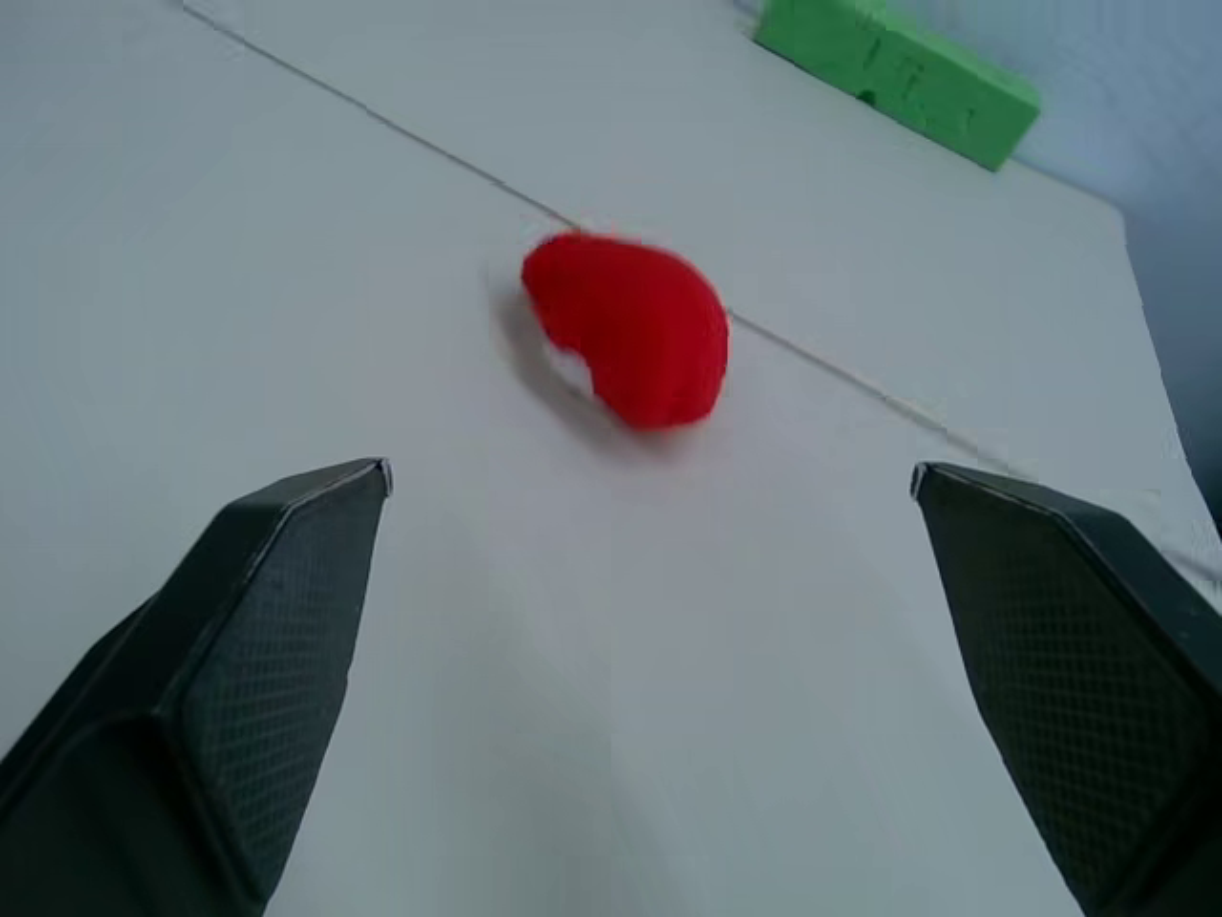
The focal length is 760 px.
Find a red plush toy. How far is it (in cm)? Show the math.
Pixel: (629, 323)
Edge pixels: (558, 233), (712, 407)
Apparent size = √((712 - 558)² + (407 - 233)²) = 232 px
Physical size ≈ 6.8 cm
Distance = focal length × physical size / apparent size = 760 × 6.8 / 232 = 22.3 cm
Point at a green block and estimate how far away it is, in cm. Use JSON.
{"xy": [898, 79], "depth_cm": 50.8}
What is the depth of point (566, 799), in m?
0.142
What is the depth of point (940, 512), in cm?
9.6
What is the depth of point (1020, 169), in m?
0.560
